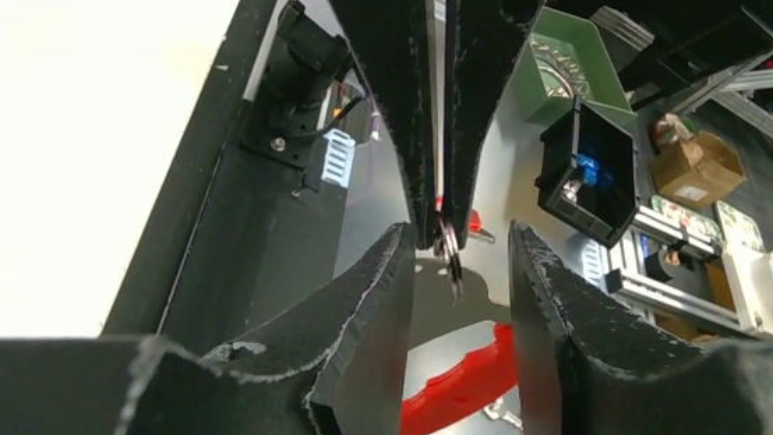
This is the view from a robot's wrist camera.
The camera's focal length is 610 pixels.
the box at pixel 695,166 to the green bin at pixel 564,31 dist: 69.1 inches
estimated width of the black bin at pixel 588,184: 6.3 inches
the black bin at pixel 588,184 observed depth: 35.0 inches
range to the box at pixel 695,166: 101.8 inches
